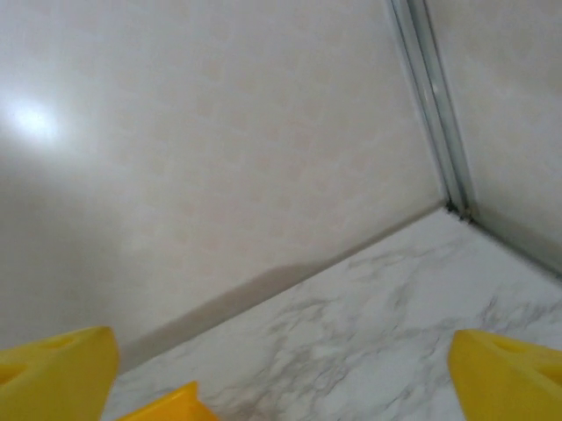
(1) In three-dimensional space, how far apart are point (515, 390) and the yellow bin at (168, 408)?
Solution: 14.9 inches
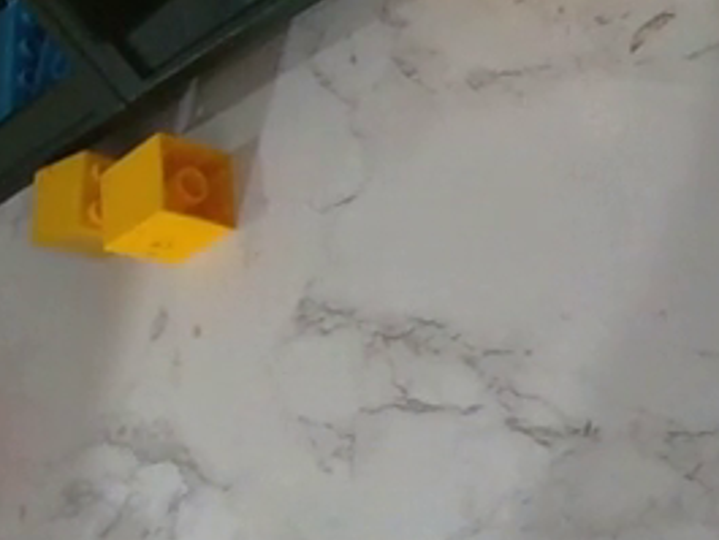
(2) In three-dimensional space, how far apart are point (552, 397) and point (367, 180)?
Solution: 4.1 inches
